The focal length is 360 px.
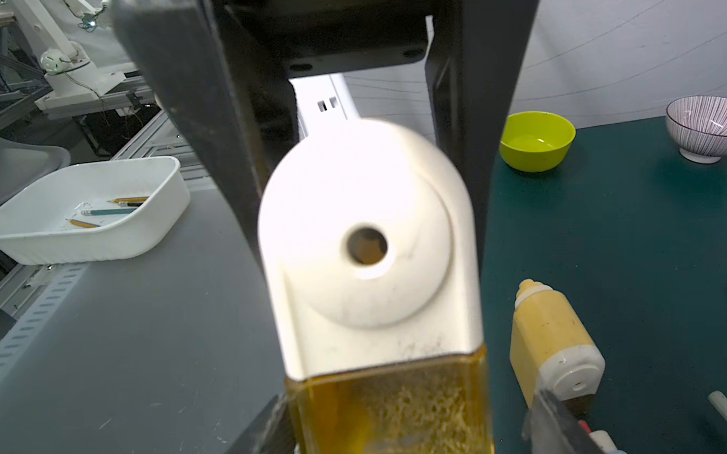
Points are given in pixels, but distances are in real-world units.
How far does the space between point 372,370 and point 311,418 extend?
1.7 centimetres

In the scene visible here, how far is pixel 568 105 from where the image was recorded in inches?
22.28

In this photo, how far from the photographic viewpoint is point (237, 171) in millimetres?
89

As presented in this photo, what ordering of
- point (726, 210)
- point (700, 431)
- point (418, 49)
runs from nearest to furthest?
1. point (418, 49)
2. point (700, 431)
3. point (726, 210)

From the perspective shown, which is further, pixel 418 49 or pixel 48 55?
pixel 48 55

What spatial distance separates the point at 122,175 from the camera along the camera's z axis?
2.213ft

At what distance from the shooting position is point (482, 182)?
9.0 cm

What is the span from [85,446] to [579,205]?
1.908 ft

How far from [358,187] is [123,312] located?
0.51m

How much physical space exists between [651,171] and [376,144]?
589mm

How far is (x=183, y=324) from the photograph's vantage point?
0.45 metres

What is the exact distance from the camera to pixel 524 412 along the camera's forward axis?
305mm

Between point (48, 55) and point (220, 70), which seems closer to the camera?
point (220, 70)

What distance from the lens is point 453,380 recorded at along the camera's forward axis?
82 millimetres

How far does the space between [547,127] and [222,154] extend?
0.58 m

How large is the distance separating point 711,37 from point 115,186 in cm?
100.2

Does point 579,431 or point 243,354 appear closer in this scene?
point 579,431

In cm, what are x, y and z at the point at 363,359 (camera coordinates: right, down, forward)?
(0.1, 2.6, 8.1)

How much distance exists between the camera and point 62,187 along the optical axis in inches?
26.72

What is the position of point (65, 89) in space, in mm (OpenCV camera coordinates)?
(-805, -356, 1092)

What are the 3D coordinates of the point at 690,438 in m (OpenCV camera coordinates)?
(0.257, 0.155, 0.263)

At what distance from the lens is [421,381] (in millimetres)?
82

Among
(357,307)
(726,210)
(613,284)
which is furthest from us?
(726,210)
